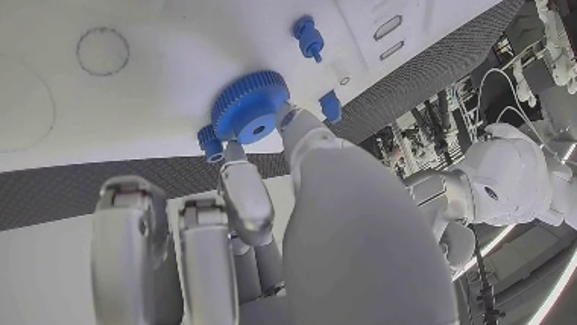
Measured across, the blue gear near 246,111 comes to 0.058 metres.
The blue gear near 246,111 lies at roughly 0.137 metres from the camera.
